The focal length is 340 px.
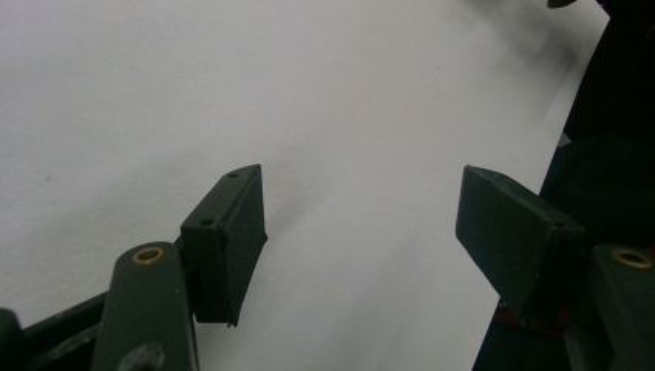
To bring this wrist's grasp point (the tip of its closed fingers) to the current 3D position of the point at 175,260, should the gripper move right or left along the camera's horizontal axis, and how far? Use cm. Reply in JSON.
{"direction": "left", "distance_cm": 4.0}

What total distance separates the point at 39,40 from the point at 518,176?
0.276m

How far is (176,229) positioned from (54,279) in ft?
0.130

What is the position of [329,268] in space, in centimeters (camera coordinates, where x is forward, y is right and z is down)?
(15.1, 0.1, 3.7)

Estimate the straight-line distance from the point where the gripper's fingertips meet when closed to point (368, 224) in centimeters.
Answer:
6.0

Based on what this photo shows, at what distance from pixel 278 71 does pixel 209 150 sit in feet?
0.201

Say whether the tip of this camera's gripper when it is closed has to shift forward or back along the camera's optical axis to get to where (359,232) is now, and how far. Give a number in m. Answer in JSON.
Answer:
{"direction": "forward", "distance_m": 0.053}

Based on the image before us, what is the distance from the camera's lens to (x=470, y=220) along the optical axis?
104mm

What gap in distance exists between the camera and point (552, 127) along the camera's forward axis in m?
0.280

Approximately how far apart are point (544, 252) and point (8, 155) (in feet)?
0.542

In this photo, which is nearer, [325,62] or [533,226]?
[533,226]

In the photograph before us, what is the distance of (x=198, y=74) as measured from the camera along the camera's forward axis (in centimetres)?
15.7

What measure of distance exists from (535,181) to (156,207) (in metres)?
0.246

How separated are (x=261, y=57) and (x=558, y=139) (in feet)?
0.822

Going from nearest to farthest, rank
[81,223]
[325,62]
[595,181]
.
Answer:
1. [81,223]
2. [325,62]
3. [595,181]

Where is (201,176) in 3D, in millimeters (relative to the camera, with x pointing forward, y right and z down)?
(141, -53, -4)

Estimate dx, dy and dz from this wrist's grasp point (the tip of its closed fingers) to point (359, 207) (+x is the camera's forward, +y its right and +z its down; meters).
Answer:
(0.058, 0.006, 0.009)

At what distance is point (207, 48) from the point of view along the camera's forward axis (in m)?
0.165

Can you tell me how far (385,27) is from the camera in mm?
232

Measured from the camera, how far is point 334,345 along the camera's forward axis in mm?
140

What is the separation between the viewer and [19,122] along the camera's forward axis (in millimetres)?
120

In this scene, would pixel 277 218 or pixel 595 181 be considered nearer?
pixel 277 218

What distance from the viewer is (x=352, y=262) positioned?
0.516ft

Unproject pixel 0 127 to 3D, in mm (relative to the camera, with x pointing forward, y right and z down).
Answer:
(117, -115, -21)

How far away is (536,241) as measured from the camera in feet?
0.240

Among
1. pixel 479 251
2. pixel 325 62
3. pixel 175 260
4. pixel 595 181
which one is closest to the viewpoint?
pixel 175 260

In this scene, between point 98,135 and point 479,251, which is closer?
point 479,251
